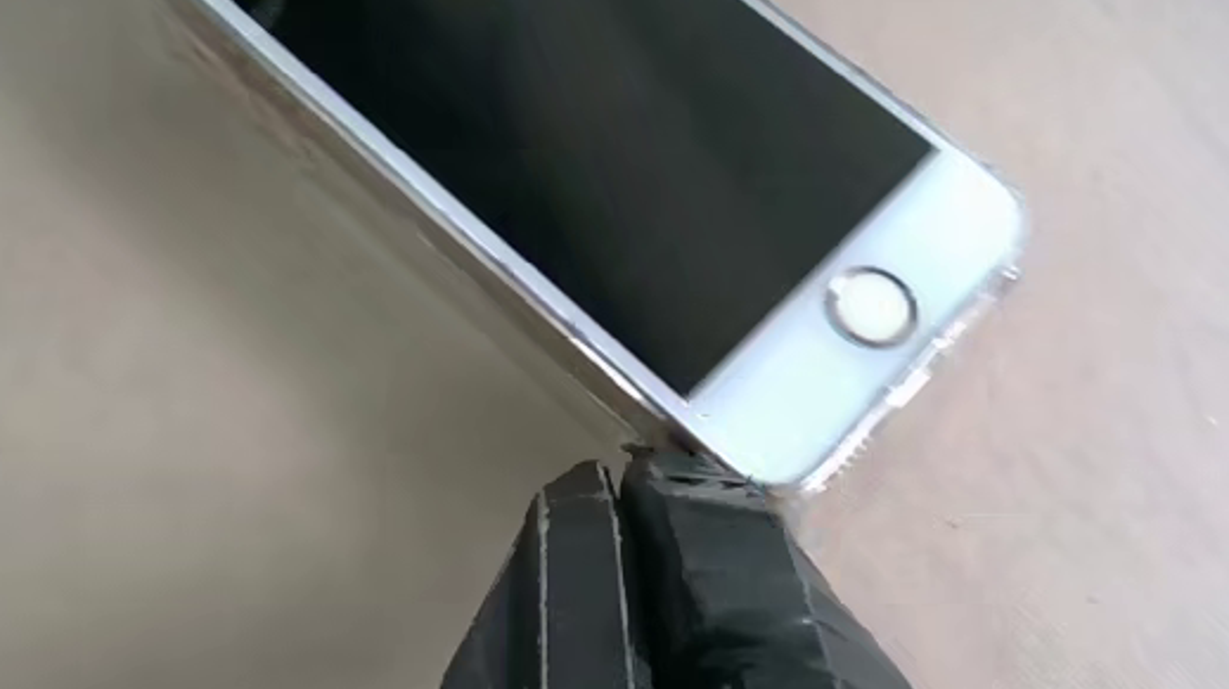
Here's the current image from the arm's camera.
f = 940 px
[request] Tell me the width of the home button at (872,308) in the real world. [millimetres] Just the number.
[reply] 10
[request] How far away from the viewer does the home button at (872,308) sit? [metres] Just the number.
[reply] 0.105
